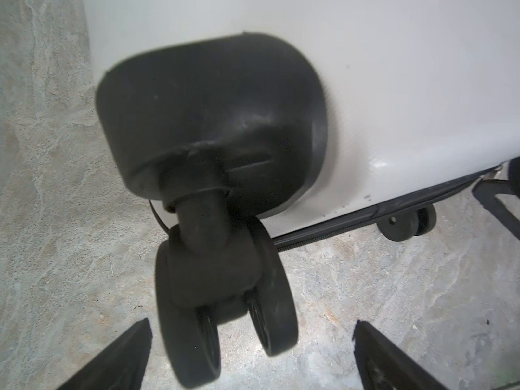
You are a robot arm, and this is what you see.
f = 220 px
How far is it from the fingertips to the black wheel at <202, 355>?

27 mm

